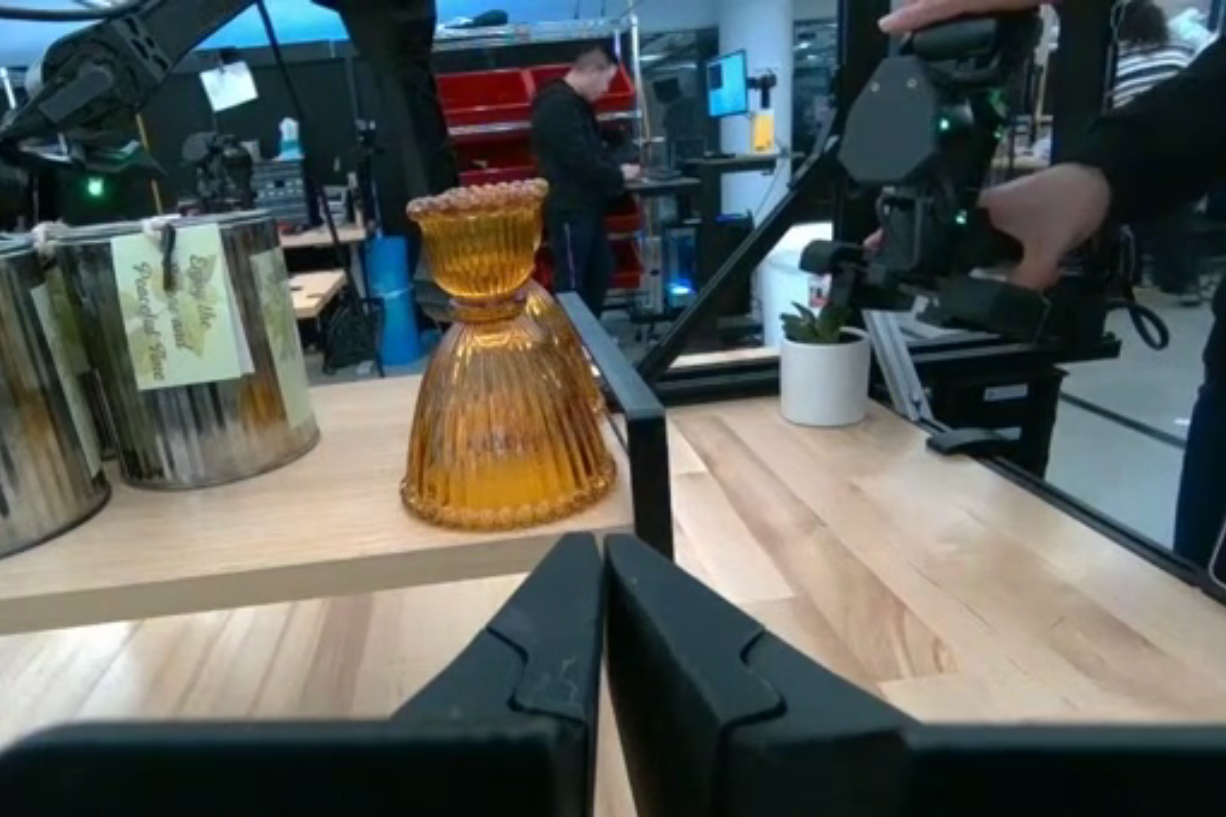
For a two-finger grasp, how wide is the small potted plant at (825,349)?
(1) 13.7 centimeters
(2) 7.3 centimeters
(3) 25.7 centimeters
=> 2
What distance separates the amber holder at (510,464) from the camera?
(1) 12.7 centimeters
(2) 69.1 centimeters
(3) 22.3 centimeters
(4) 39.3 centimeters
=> 3
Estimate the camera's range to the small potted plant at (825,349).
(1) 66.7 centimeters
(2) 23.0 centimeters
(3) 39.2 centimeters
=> 1
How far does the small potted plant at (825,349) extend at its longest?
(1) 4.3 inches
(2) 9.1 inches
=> 1
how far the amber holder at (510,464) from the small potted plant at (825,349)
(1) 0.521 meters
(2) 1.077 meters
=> 1
